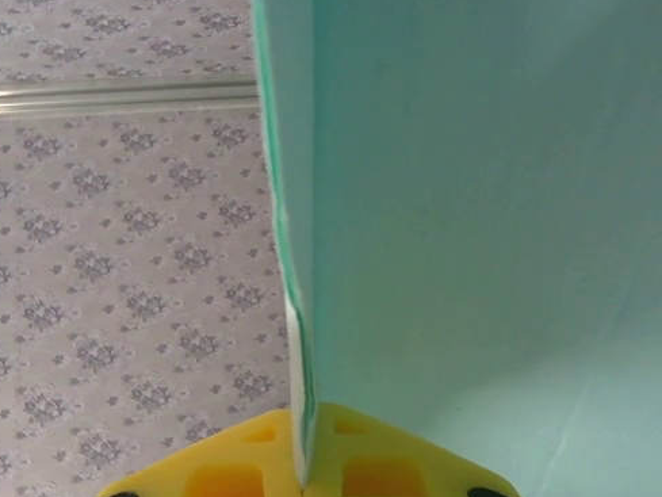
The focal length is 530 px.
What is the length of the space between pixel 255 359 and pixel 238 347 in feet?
0.087

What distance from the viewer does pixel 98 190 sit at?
2.293ft

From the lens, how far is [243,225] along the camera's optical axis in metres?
0.725

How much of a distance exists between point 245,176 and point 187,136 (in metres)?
0.102

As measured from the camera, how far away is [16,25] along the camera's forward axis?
562 mm

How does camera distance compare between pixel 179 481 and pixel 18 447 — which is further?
pixel 18 447

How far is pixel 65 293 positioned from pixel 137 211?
140mm

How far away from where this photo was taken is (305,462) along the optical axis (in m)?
0.070

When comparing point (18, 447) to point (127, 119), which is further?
point (127, 119)

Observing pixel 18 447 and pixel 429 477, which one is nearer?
pixel 429 477

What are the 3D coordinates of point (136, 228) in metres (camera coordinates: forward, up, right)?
(0.699, 0.028, -0.264)

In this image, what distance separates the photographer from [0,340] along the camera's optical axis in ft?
2.101

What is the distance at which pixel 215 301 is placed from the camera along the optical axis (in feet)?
2.289

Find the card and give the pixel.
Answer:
(511, 179)

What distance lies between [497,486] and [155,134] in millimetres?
740

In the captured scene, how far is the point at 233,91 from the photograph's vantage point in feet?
2.445

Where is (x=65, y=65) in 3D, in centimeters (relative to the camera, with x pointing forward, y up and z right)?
(65.7, 23.8, -34.5)

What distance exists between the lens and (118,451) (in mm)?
640
